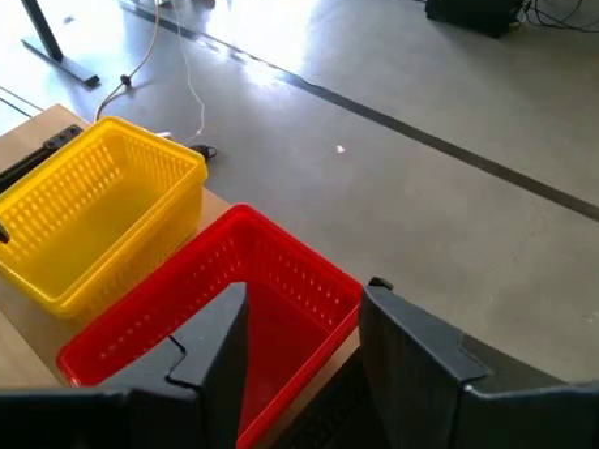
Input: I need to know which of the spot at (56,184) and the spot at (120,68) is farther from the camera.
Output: spot at (120,68)
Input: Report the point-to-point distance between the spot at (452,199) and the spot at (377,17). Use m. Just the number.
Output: 1.50
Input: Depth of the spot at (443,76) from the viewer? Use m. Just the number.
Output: 2.22
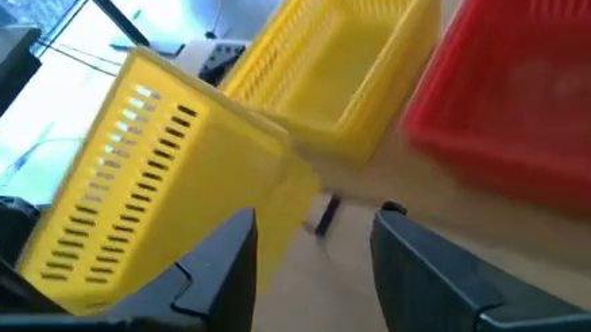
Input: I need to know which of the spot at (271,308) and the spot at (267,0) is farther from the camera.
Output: spot at (267,0)
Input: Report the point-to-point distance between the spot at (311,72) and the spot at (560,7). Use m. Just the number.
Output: 0.19
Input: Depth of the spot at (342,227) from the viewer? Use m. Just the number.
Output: 0.46
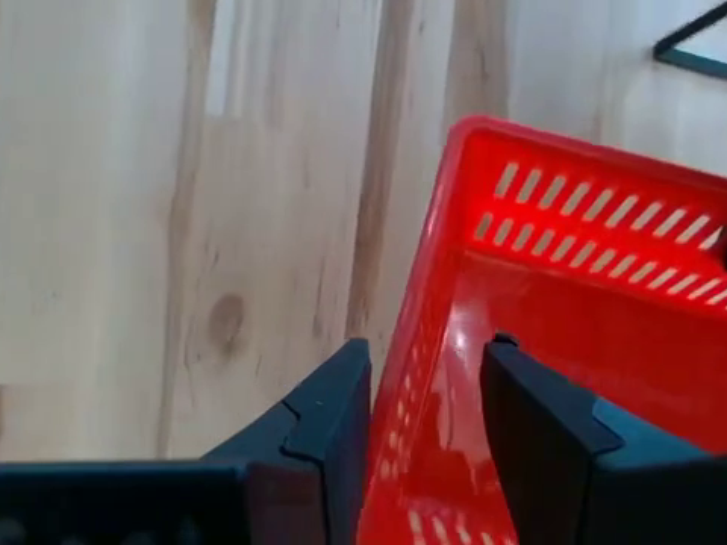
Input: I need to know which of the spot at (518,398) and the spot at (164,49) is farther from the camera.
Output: spot at (164,49)
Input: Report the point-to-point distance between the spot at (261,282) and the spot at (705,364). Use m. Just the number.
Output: 0.21
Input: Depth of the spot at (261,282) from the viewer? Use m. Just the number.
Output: 0.27
